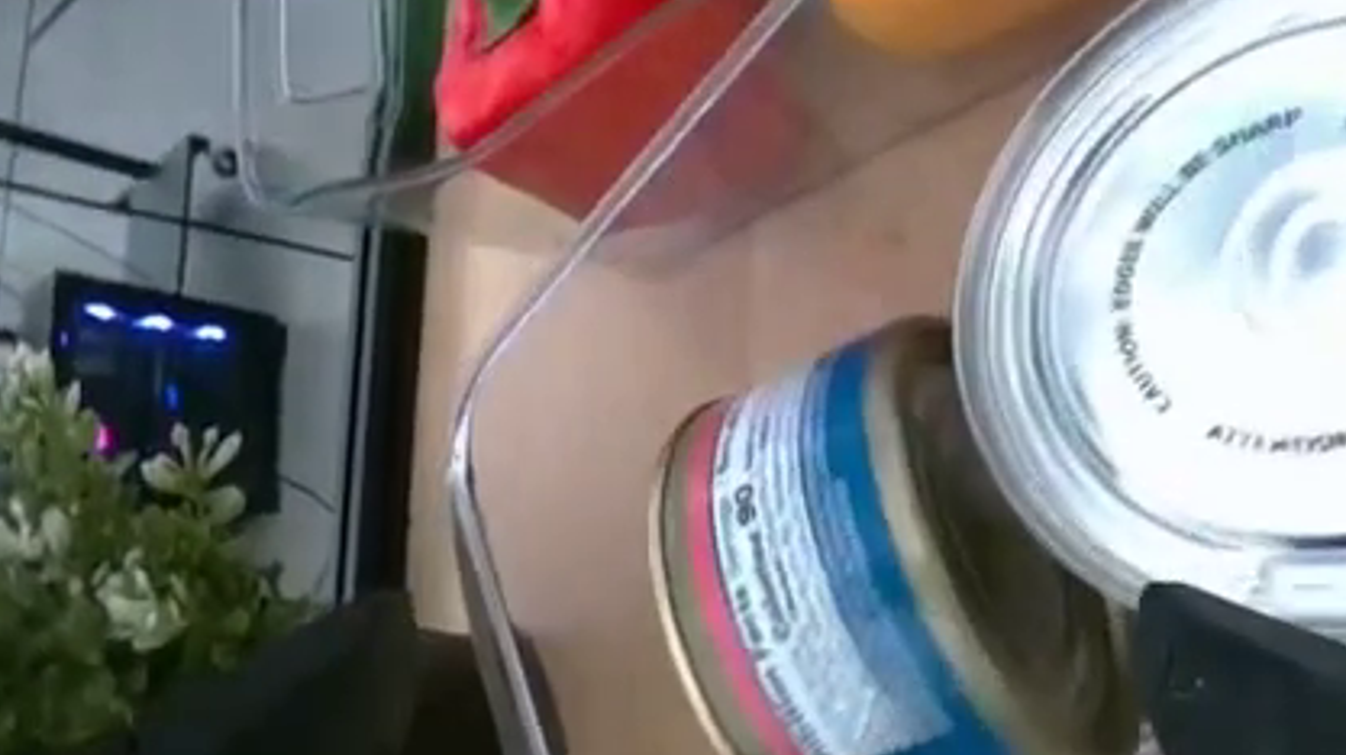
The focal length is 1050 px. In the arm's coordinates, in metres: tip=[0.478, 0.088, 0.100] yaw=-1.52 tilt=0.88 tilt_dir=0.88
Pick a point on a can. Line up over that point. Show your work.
Can: at (850, 608)
Where the gripper would land: (917, 625)
Offset right in the picture ≈ -0.009 m
Offset up in the picture ≈ 0.002 m
Picture right, in the arm's axes = (cos(yaw), sin(yaw)) = (cos(-1.52), sin(-1.52)) = (0.051, -0.999)
Picture up, in the arm's axes = (-sin(yaw), cos(yaw)) = (0.999, 0.051)
Move = offset right * picture right + offset up * picture up = -0.009 * (0.051, -0.999) + 0.002 * (0.999, 0.051) = (0.002, 0.009) m
Goal = tip + move = (0.478, 0.088) + (0.002, 0.009) = (0.480, 0.097) m
Distance to move = sqrt(0.002^2 + 0.009^2) = 0.009 m
Lined up already (within 0.02 m)? 0.009 < 0.02, so yes
